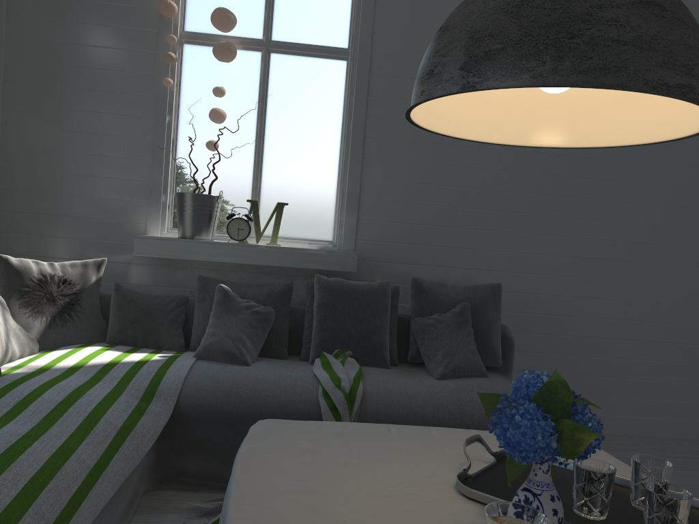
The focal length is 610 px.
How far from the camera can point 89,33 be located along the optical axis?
417cm

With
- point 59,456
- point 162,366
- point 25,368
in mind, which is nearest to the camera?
point 59,456

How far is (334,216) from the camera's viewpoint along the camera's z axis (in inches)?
175

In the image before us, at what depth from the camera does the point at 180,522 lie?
2.69 meters

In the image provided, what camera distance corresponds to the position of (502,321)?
4520mm

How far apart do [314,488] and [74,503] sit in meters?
1.01

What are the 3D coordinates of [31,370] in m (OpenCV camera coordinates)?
(-1.56, 0.48, 2.96)

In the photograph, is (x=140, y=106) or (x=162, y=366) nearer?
(x=162, y=366)

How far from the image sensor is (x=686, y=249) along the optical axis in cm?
460

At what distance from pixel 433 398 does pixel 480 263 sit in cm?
152

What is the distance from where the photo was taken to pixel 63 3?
13.6 feet

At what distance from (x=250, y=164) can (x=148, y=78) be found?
904mm

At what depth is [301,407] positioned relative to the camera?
10.2ft

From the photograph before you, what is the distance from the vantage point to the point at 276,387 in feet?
10.5

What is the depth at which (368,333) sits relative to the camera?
148 inches

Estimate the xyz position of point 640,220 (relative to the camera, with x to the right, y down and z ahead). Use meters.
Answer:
(2.19, -0.40, 4.55)

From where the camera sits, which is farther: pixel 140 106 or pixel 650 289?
pixel 650 289

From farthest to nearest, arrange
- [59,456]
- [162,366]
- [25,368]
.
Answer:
1. [162,366]
2. [25,368]
3. [59,456]

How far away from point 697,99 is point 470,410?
2414 mm

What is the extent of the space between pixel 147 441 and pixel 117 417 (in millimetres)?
172

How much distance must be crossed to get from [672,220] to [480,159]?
5.08ft

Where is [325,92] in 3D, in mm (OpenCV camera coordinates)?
(-176, -1308, 4384)

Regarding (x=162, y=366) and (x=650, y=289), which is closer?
(x=162, y=366)
